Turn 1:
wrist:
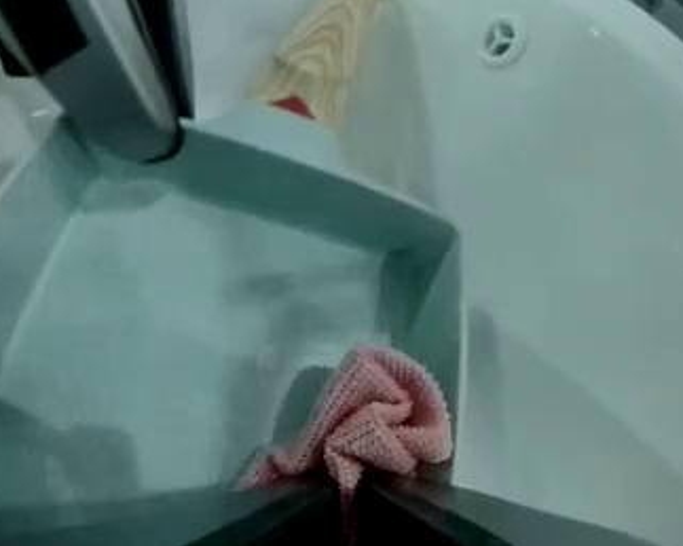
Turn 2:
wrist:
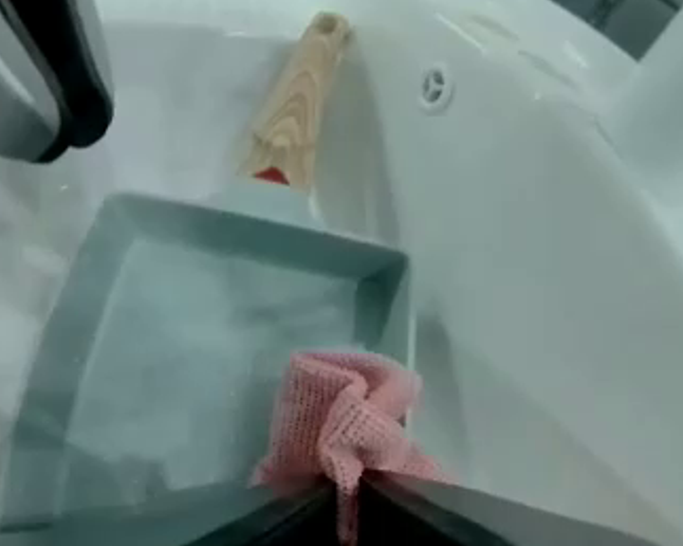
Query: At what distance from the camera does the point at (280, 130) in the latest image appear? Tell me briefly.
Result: Estimated at 16.4 centimetres.
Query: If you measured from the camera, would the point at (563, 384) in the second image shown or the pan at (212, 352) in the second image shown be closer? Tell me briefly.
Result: Closer: the point at (563, 384) in the second image shown
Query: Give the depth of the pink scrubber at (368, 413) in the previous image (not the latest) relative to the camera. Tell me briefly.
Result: Estimated at 9.8 centimetres.
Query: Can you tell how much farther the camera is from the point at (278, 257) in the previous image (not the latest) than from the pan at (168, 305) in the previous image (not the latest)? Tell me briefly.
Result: by 2.2 centimetres
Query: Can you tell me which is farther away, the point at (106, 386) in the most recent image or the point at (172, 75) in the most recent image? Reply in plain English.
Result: Looks like the point at (172, 75) in the most recent image.
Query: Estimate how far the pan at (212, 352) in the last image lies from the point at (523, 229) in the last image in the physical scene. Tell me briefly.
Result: approx 15.7 centimetres
